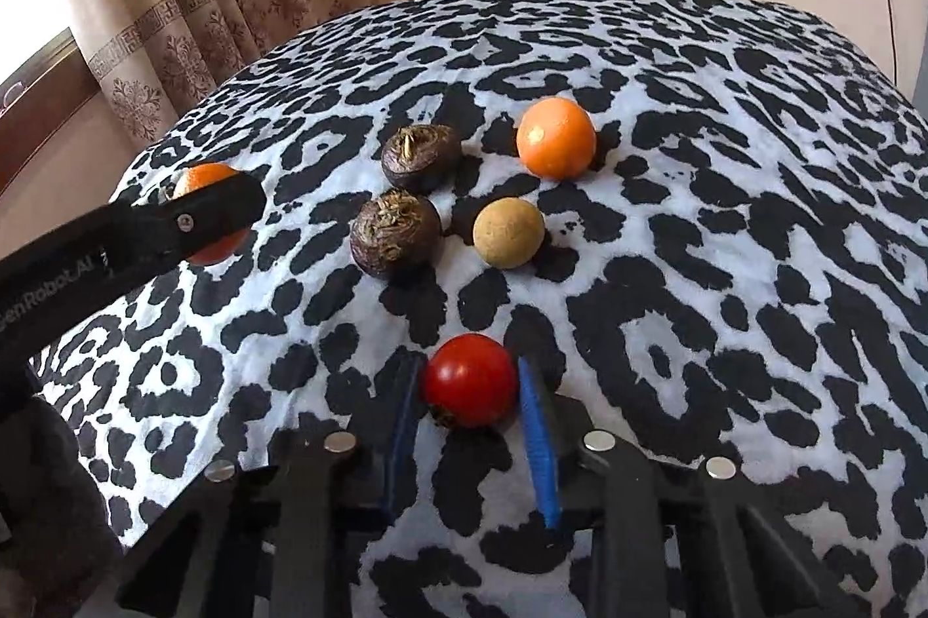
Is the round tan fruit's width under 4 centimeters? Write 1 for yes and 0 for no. 1
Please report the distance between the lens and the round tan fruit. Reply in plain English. Seen from the camera, the round tan fruit lies at a depth of 14.5 centimeters.
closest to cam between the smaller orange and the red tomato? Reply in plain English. Out of the smaller orange and the red tomato, closest to the camera is the red tomato.
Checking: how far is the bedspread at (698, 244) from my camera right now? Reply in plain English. Measured from the camera, the bedspread is 14.3 centimeters away.
